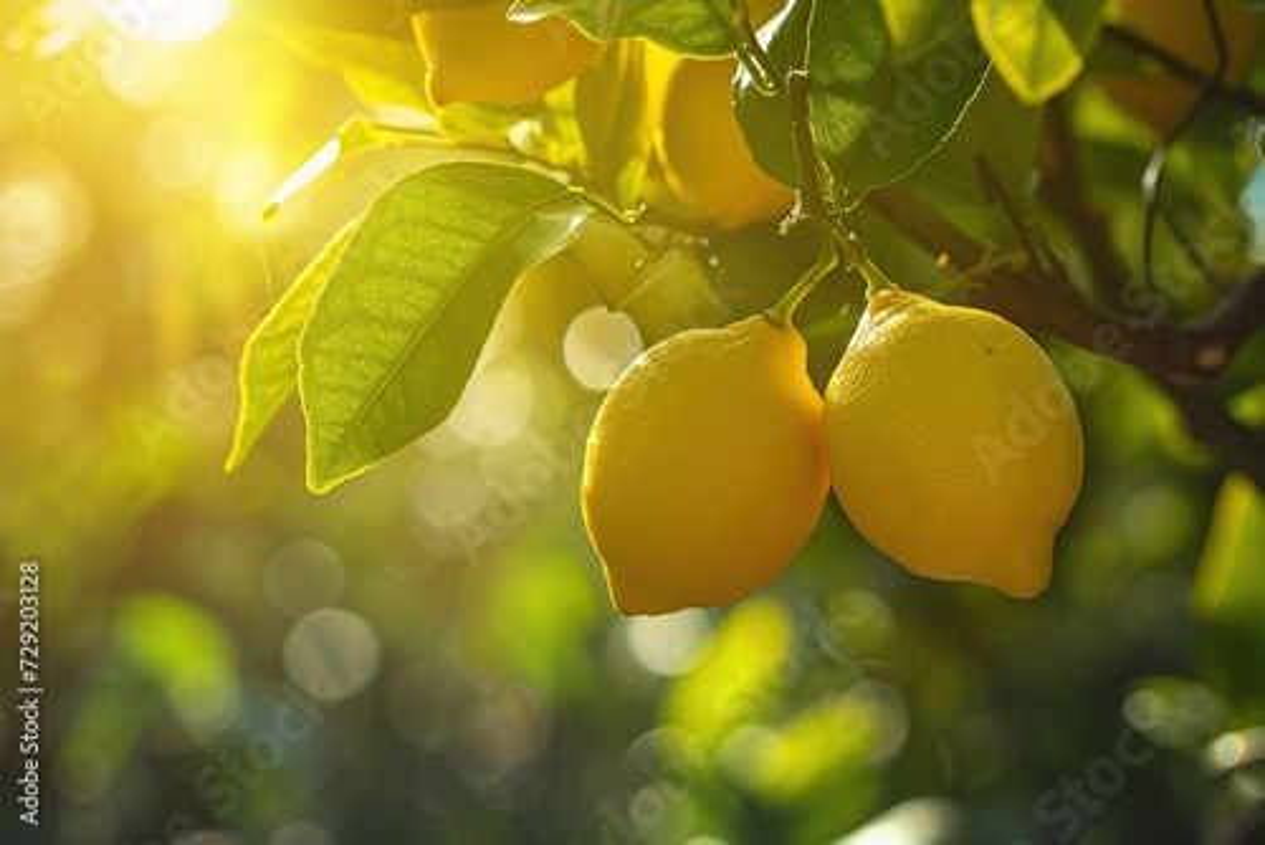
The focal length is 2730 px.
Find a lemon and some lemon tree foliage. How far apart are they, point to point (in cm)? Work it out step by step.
Lemon: at (952, 444), depth ≈ 65.3 cm
Lemon tree foliage: at (416, 307), depth ≈ 69.1 cm
Gap across the image ≈ 13.6 cm
Depth gap = 69.1 - 65.3 = 3.8 cm
Total distance = √(gap across the image² + depth gap²) = √(13.6² + 3.8²) = 14.1 cm
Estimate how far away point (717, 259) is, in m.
0.806
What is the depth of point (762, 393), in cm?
68.5
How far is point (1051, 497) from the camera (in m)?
0.670
